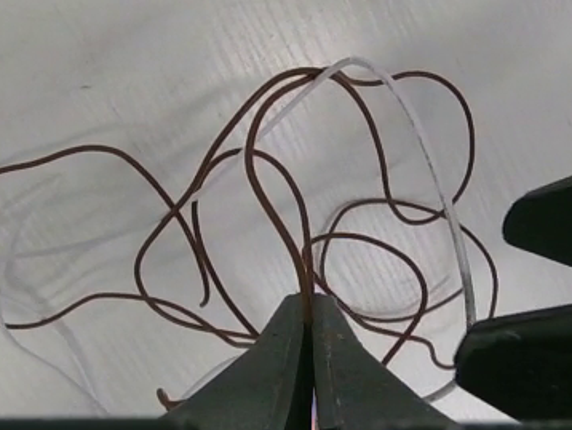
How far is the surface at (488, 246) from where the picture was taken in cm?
26.3
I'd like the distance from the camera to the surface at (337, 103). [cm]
24.4
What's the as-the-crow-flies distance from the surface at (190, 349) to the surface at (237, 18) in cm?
13.0
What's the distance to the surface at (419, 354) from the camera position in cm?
26.8
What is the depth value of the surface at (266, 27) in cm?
23.6
